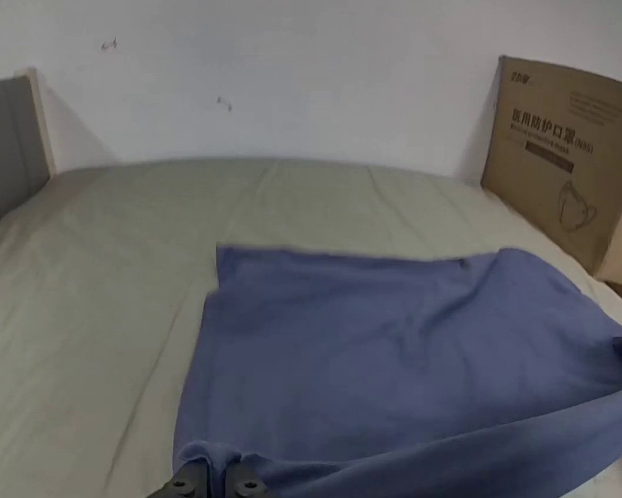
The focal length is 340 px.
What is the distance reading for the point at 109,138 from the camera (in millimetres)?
904

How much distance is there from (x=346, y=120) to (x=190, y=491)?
1.085 meters

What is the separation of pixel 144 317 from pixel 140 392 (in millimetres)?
106

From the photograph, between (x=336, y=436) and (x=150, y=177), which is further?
(x=150, y=177)

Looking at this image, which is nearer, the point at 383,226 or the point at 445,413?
the point at 445,413

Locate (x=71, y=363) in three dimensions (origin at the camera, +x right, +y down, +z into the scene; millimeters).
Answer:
(-230, 106, 251)

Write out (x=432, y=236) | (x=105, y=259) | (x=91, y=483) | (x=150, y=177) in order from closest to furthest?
(x=91, y=483) → (x=105, y=259) → (x=432, y=236) → (x=150, y=177)

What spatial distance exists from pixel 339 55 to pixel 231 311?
897 millimetres

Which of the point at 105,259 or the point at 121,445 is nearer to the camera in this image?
the point at 121,445

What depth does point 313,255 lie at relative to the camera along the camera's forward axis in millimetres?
467

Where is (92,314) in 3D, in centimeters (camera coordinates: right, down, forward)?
(-24.6, 6.8, 31.8)

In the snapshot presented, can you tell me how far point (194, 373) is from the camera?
270mm

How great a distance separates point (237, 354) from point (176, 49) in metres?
0.928

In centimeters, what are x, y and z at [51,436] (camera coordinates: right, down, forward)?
(-20.4, 14.7, 18.0)

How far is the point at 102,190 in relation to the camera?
70.0cm

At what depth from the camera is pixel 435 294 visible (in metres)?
0.423

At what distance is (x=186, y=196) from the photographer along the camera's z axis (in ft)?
2.181

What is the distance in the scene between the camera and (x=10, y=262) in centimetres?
39.3

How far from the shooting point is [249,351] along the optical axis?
0.984ft

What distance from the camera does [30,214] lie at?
568mm

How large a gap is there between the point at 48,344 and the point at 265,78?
916mm

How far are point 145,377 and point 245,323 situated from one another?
0.116 m

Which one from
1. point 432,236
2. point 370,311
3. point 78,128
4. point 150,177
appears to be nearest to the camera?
point 370,311
